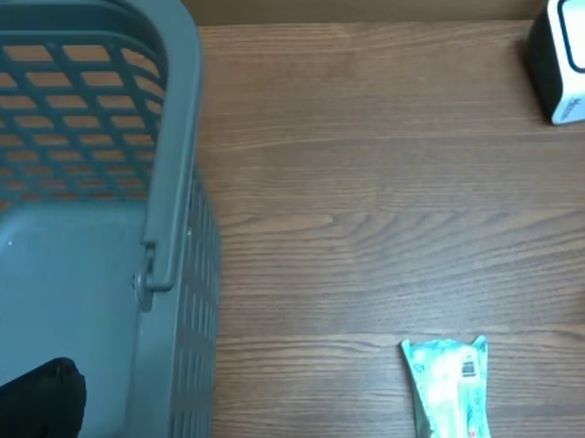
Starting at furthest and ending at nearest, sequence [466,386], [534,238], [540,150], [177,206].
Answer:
1. [540,150]
2. [534,238]
3. [466,386]
4. [177,206]

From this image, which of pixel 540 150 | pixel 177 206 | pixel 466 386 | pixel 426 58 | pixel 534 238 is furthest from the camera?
pixel 426 58

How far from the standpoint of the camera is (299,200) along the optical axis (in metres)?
0.503

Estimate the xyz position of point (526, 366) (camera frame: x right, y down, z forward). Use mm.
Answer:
(222, 140, 427)

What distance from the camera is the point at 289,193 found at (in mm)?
507

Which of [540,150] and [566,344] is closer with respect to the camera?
[566,344]

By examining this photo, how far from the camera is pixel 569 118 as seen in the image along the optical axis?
1.629ft

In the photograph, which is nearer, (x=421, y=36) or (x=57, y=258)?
(x=57, y=258)

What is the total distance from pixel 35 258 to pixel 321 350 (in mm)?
302

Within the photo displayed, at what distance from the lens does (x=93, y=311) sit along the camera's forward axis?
0.475m

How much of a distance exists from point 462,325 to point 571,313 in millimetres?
110

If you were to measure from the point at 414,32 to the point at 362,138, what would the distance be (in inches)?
6.38

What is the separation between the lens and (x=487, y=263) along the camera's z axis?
463mm

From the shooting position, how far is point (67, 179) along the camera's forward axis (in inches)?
18.10

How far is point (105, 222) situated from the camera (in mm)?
505

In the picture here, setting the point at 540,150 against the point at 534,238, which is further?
the point at 540,150

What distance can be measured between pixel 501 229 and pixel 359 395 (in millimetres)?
221

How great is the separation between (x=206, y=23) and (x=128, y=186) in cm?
25.2

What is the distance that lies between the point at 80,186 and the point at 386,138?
1.042 feet

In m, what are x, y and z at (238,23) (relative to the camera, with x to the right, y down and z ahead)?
(-0.065, -0.242, 0.592)

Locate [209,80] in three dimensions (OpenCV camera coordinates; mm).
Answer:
(-96, -163, 564)

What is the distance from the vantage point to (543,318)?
44.0 centimetres

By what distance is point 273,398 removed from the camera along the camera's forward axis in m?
0.439
